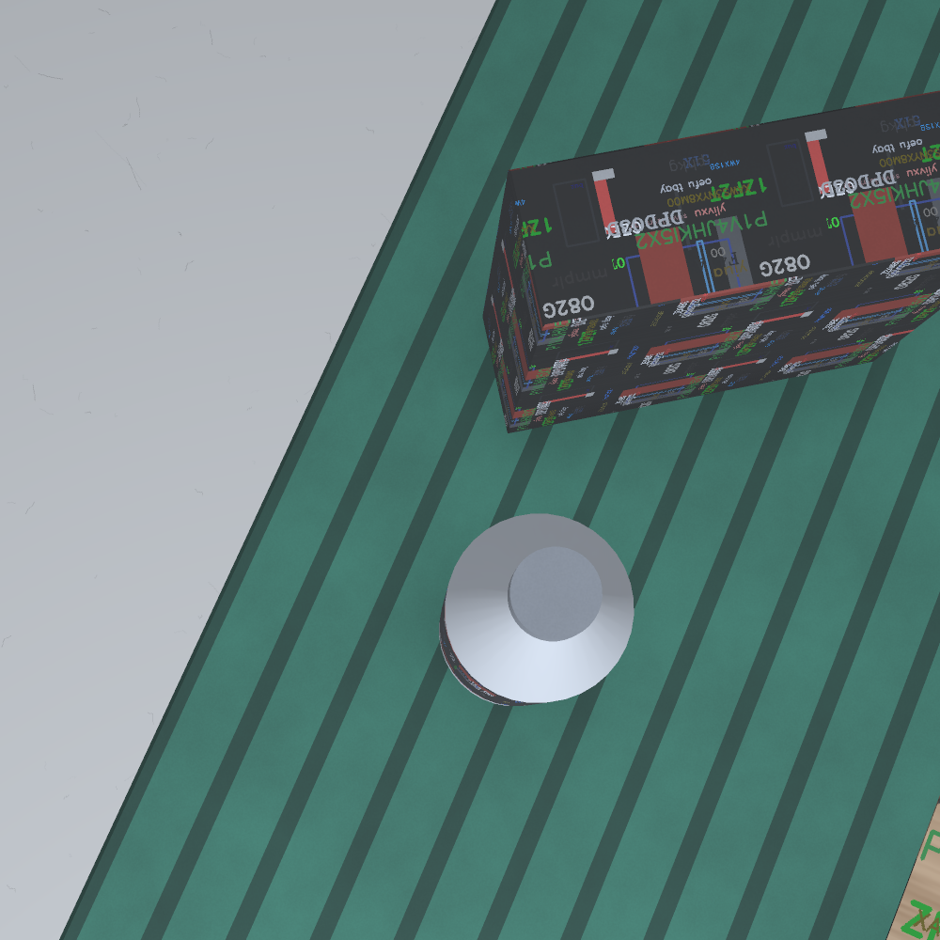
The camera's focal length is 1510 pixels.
Distance of the box at (x=714, y=260) from the lens (mm)? Answer in JSON.

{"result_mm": 518}

Check: the surface at (x=806, y=309) nearer than 360 mm to camera? Answer in JSON.

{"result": false}

Say the depth of the surface at (x=635, y=430). Measure in mm. Answer in JSON.

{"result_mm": 704}

